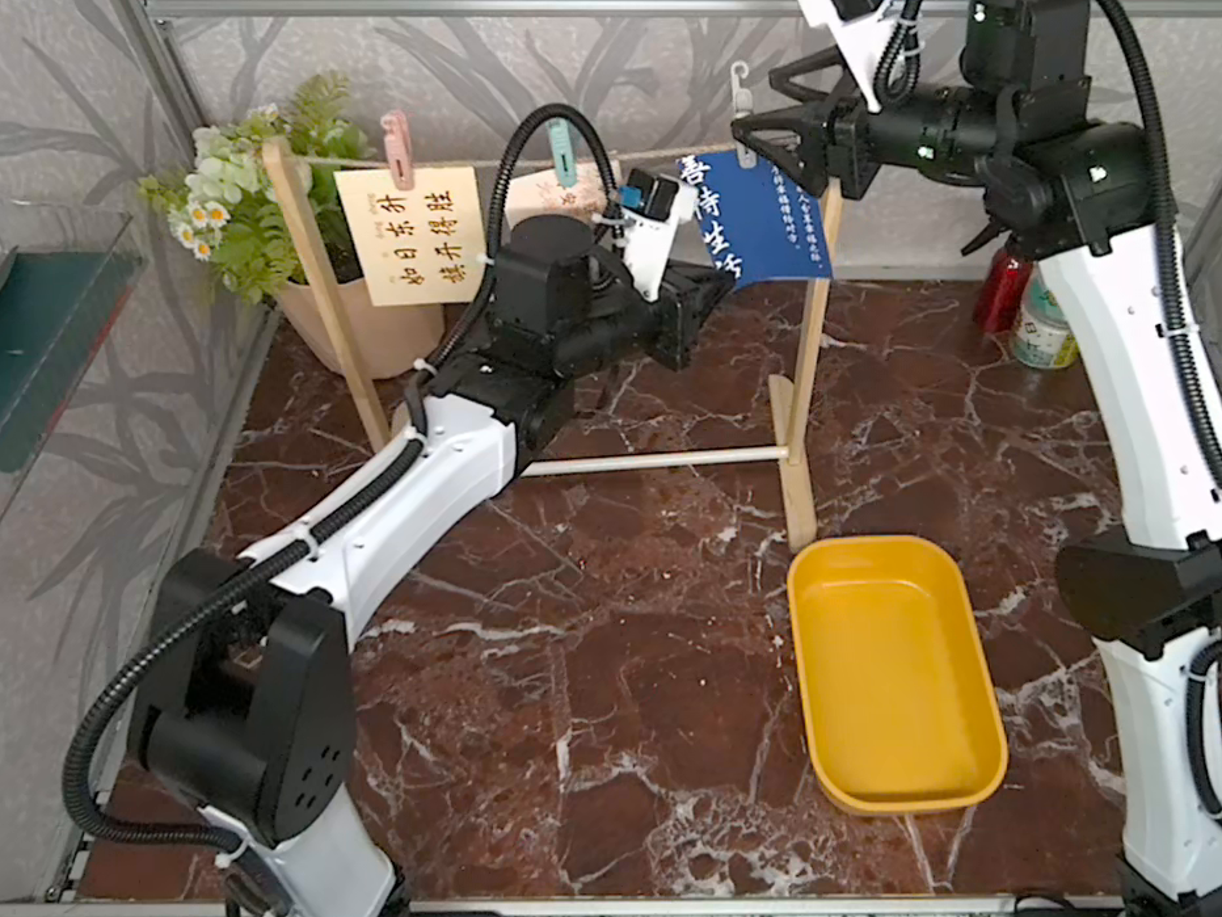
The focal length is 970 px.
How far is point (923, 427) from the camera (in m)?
1.084
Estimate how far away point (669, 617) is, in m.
0.940
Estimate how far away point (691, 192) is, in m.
0.723
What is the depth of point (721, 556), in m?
0.979
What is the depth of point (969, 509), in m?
1.017
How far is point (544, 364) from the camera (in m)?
0.661
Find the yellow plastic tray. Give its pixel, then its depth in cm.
(892, 609), 94.5 cm
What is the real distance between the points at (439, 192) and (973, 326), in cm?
72.0
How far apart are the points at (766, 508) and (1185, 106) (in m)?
0.657
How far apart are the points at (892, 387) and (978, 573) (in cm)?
24.2
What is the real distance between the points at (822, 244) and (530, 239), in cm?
24.7
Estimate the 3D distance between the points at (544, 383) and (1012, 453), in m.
0.621
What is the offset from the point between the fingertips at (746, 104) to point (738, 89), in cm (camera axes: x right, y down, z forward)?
-0.6, -0.9, -0.3
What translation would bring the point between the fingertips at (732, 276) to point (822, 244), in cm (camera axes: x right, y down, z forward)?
7.1, -2.2, -3.6
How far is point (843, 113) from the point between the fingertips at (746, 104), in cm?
9.6
